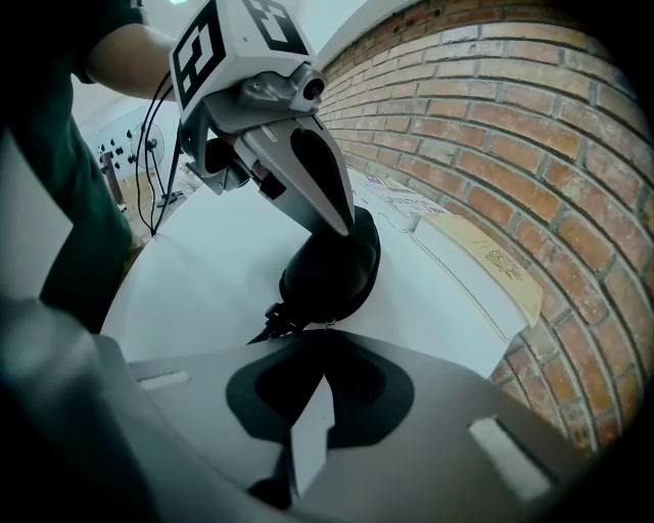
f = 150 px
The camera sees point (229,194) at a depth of 319 millimeters.
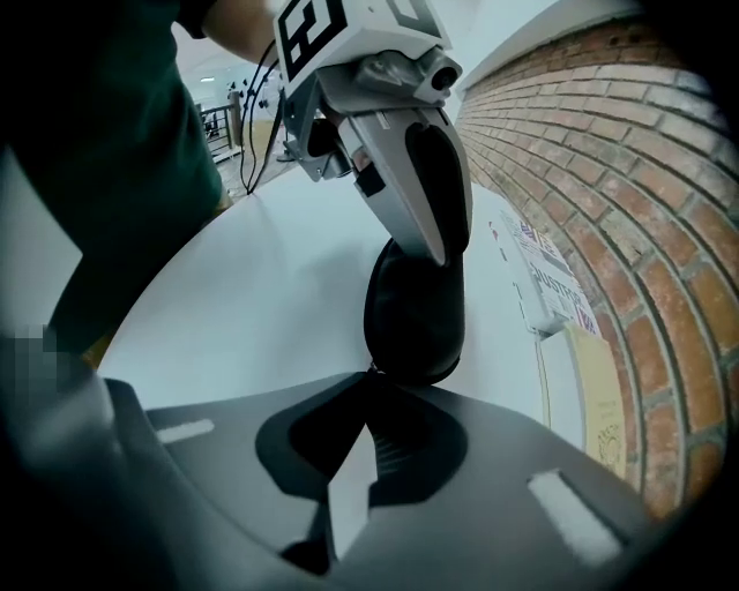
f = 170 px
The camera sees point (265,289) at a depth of 148 millimeters.
